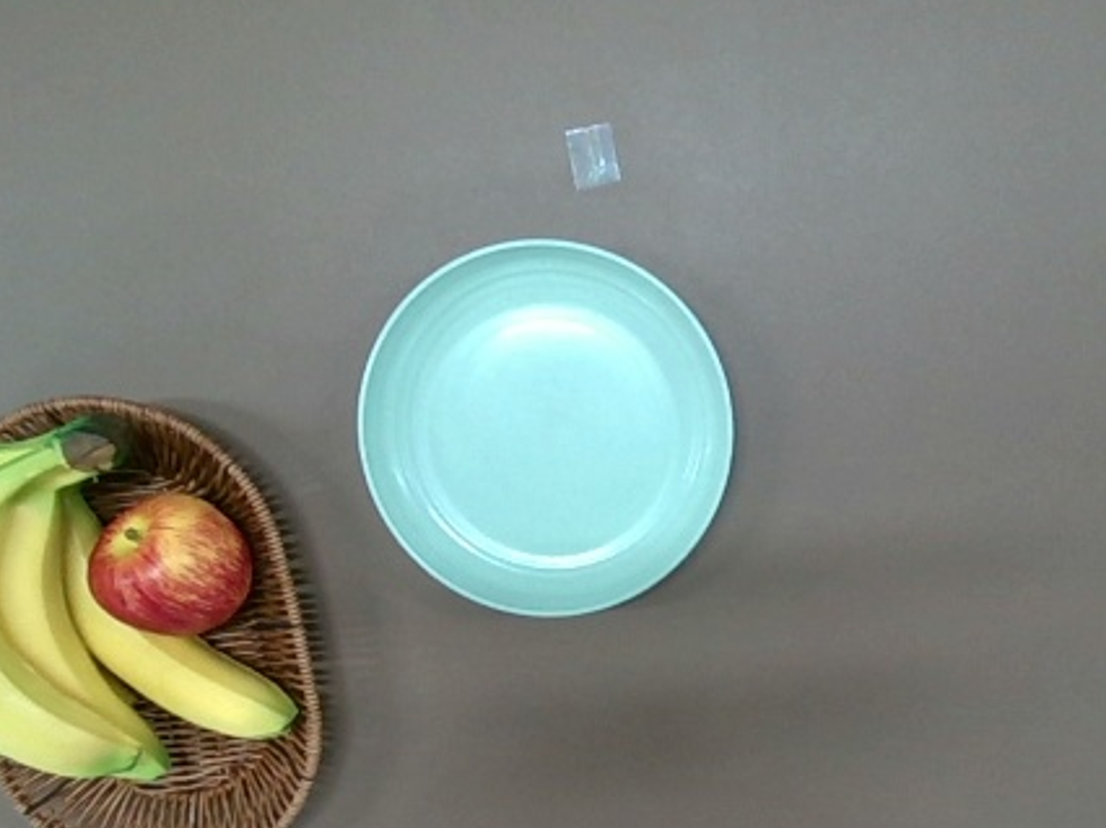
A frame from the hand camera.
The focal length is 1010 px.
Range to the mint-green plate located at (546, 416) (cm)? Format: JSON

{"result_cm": 54.3}

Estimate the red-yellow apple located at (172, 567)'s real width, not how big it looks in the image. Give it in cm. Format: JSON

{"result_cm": 7.7}

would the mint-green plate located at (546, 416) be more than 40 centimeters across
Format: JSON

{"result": false}

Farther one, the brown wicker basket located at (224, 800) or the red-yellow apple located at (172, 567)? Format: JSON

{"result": "brown wicker basket"}

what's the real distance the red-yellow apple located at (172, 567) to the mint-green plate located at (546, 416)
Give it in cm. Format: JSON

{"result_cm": 20.6}

